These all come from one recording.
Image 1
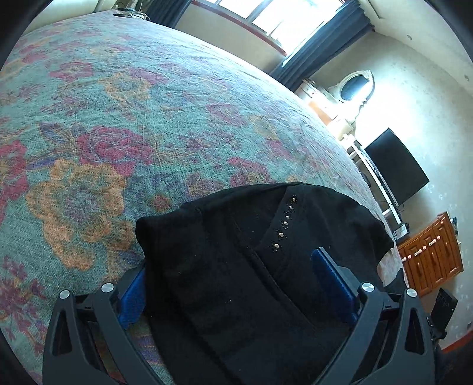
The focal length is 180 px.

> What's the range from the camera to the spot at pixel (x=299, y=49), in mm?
Roughly 2050 millimeters.
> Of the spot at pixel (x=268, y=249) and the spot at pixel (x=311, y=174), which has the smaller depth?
The spot at pixel (x=268, y=249).
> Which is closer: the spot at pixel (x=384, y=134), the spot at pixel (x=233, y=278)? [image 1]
The spot at pixel (x=233, y=278).
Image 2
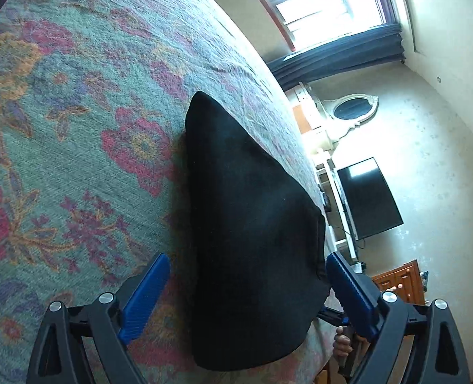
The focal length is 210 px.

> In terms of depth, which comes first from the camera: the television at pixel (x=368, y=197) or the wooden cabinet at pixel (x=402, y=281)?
The wooden cabinet.
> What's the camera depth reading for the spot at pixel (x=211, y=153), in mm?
Roughly 184 millimeters.
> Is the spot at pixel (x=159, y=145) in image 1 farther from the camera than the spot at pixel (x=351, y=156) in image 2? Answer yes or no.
No.
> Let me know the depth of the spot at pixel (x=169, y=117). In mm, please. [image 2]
Roughly 205 millimeters.
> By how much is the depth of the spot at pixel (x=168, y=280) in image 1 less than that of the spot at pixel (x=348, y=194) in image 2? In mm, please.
1910 millimeters.
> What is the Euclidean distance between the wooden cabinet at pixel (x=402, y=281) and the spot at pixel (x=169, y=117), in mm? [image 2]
Roughly 2027 millimeters.
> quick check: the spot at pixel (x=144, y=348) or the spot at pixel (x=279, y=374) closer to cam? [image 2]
The spot at pixel (x=144, y=348).
